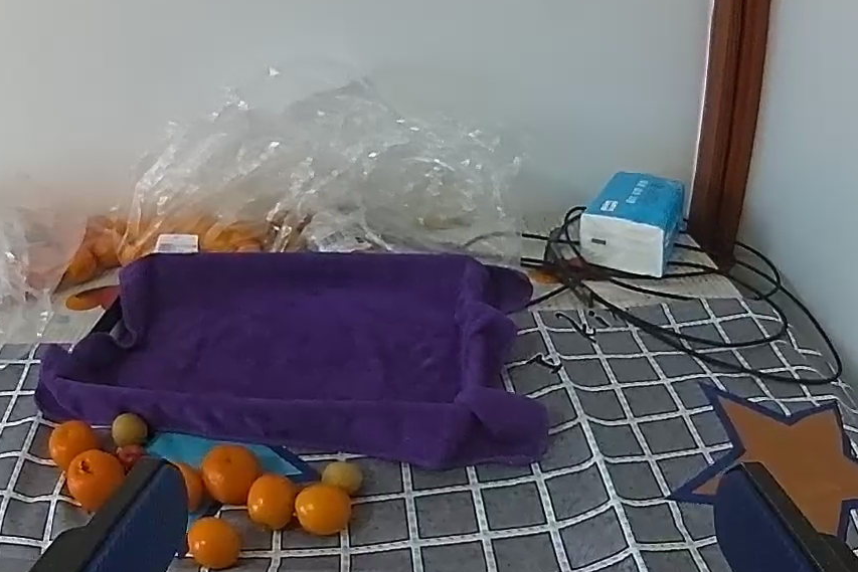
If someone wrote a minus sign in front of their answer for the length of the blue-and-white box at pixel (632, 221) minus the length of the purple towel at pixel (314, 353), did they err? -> no
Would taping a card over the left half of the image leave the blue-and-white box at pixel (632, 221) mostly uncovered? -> yes
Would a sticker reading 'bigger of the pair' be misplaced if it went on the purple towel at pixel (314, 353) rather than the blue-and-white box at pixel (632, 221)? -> no
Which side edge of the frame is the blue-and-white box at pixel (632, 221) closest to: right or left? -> right
